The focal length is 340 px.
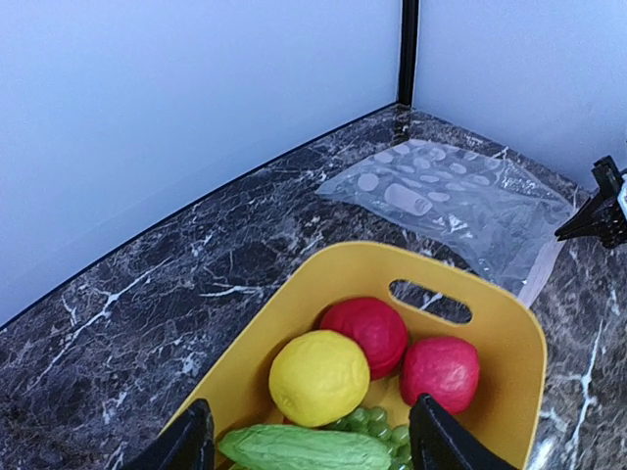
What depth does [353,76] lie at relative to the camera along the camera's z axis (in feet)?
2.197

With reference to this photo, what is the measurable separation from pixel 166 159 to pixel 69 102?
0.594ft

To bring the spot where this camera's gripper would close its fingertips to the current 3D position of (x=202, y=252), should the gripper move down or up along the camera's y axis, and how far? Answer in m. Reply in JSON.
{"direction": "up", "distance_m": 0.032}

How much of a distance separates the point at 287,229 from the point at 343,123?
1.206ft

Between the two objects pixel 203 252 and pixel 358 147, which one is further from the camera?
pixel 358 147

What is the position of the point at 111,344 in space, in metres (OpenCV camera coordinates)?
(-0.238, 0.132, 0.351)

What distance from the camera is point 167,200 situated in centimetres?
52.3

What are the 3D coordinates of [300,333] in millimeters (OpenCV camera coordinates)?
(-4, 88, 298)

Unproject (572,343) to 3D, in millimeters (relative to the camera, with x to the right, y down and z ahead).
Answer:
(321, 129, 301)

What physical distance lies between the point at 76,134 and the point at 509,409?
563 mm

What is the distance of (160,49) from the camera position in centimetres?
39.2

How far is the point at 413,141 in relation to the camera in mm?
633

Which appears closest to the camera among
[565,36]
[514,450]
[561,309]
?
[514,450]

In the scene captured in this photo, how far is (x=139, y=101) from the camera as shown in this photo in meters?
0.411

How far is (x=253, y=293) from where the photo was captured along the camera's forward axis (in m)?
0.399

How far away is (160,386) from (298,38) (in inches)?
22.74

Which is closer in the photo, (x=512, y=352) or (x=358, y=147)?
(x=512, y=352)

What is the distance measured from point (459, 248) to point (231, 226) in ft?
1.067

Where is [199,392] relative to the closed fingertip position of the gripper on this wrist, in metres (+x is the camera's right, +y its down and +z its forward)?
(-0.073, 0.050, 0.108)

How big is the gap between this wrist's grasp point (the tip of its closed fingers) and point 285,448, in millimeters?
143

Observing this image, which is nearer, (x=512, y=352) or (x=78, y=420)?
(x=512, y=352)

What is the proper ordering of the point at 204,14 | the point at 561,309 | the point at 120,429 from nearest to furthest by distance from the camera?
1. the point at 120,429
2. the point at 561,309
3. the point at 204,14

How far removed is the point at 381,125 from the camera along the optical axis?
2.253 feet

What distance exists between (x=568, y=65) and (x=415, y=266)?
0.598 m

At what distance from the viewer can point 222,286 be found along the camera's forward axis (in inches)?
16.06

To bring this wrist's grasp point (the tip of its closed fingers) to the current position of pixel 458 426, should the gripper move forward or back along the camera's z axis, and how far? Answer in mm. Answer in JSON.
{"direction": "back", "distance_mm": 23}

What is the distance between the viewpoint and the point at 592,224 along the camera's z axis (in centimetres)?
26.1
